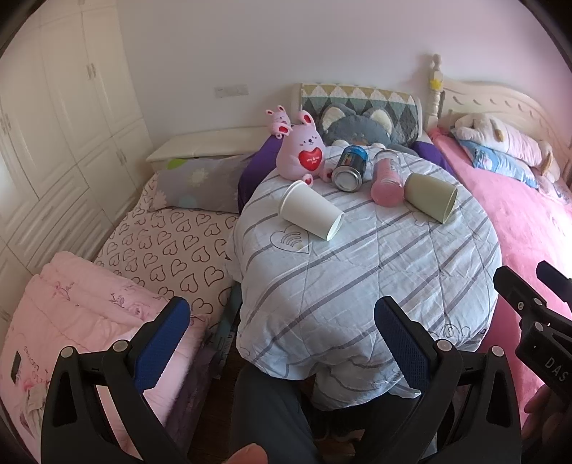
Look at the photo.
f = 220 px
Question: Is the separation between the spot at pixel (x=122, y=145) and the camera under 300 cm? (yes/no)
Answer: yes

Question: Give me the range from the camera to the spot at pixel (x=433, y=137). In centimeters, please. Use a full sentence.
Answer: The spot at pixel (x=433, y=137) appears at a camera distance of 102.9 cm.

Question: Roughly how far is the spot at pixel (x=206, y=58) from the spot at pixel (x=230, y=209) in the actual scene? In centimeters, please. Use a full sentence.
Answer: In the real scene, the spot at pixel (x=206, y=58) and the spot at pixel (x=230, y=209) are separated by 112.6 cm, point to point.

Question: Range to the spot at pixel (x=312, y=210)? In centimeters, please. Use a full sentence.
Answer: The camera sees the spot at pixel (x=312, y=210) at a depth of 34.2 cm.

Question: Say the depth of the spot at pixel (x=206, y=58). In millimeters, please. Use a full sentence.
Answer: From the viewpoint of this photo, the spot at pixel (x=206, y=58) is 1116 mm away.

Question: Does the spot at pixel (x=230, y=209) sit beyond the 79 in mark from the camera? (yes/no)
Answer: no

